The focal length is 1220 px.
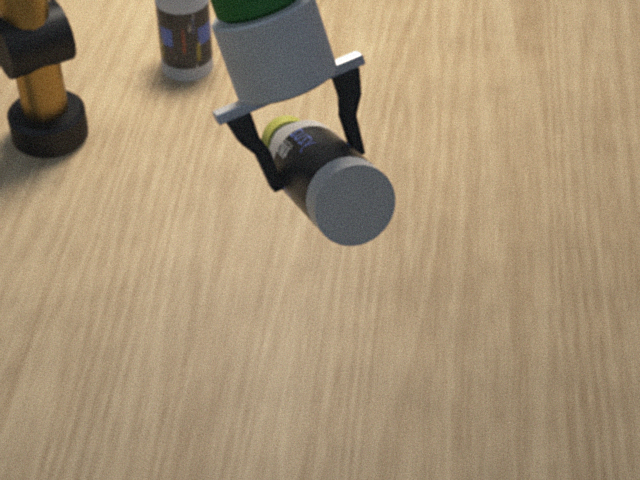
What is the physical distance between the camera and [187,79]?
4.148 feet

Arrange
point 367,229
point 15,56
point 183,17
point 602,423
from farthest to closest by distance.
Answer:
point 183,17, point 15,56, point 602,423, point 367,229

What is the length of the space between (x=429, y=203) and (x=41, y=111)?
1.228 feet

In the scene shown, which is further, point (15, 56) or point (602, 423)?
point (15, 56)

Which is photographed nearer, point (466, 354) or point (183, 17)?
point (466, 354)

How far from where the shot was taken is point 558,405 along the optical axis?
37.69 inches

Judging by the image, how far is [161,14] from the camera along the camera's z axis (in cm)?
121.9

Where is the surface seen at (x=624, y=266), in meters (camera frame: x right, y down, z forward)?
(0.266, 0.023, 1.069)

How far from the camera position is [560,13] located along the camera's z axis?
1357mm

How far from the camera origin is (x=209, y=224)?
110.8cm

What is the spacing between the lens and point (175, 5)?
1.203 meters

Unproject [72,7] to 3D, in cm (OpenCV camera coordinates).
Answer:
(-27.6, -26.0, 136.6)

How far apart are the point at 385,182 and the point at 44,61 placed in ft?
1.861

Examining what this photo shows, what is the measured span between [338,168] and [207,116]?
613mm

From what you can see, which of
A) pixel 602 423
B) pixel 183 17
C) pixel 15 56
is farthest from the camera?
pixel 183 17

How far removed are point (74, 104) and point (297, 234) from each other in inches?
10.37

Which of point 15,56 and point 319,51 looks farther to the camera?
point 15,56

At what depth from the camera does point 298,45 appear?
0.635 meters

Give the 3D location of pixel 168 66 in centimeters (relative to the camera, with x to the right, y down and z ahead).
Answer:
(-15.6, -17.9, 126.0)

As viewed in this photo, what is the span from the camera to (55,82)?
113.9cm

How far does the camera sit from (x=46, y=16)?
1.100m

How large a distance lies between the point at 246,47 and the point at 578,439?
0.457 metres

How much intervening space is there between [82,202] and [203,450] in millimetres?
310
